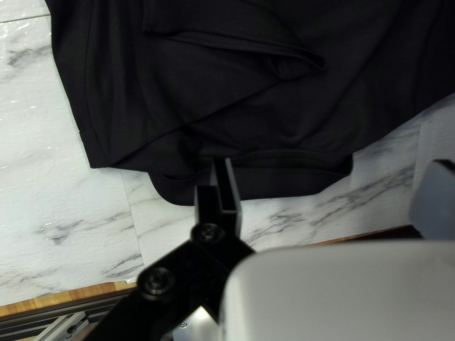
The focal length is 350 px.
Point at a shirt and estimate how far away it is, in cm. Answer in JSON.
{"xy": [386, 84], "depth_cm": 32.3}
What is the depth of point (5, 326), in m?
0.386
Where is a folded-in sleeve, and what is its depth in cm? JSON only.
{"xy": [229, 32], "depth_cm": 28.0}
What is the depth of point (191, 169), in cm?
29.9
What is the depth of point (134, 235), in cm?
36.2
